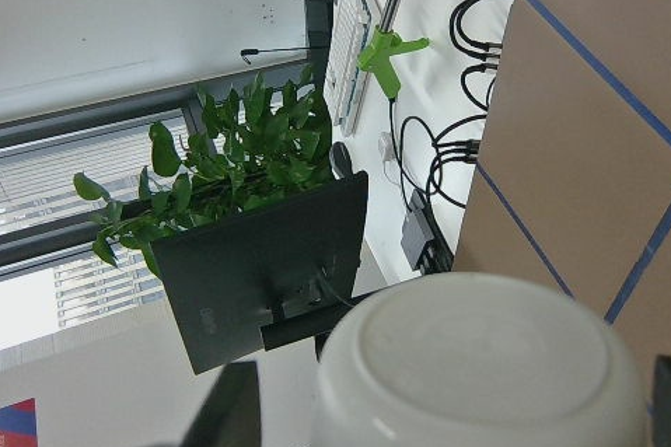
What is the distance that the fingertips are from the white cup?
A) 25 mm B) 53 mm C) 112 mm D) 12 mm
D
